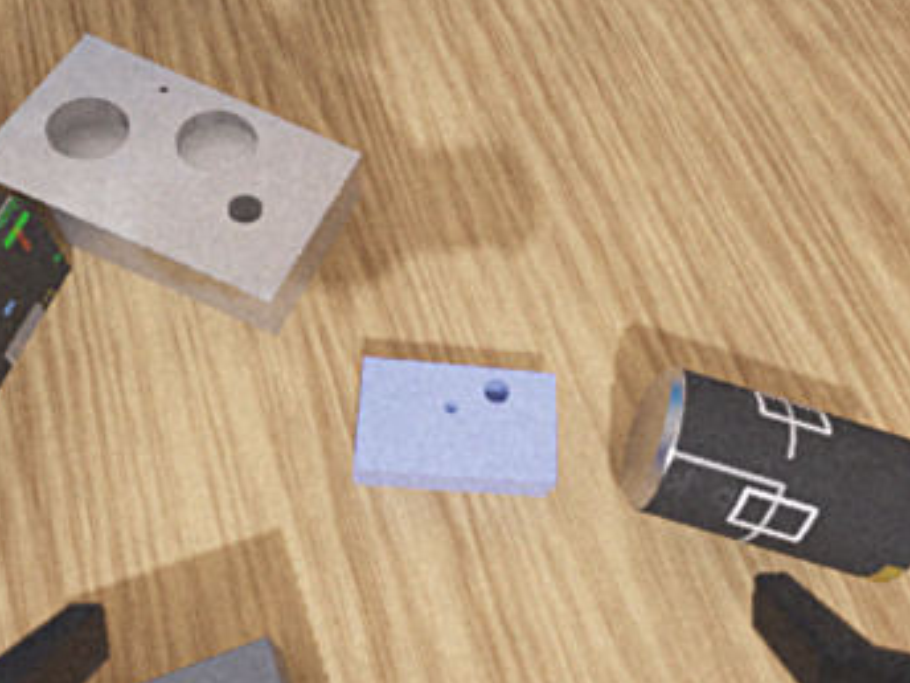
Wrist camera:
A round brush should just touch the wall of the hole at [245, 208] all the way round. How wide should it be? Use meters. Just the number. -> 0.016
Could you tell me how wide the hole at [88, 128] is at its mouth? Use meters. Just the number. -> 0.036
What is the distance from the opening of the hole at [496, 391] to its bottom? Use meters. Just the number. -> 0.017
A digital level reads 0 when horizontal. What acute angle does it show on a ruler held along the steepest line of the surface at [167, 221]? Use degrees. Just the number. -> 0
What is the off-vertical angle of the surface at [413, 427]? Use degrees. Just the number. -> 90
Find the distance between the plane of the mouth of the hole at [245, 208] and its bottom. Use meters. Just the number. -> 0.017
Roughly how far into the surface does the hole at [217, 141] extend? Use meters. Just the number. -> 0.010
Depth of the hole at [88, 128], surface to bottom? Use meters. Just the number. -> 0.016
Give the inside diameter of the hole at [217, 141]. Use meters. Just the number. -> 0.037
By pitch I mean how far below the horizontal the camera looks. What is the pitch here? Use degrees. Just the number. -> 63
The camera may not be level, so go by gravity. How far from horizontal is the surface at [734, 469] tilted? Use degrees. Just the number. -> 30
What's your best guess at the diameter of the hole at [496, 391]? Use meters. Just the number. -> 0.012
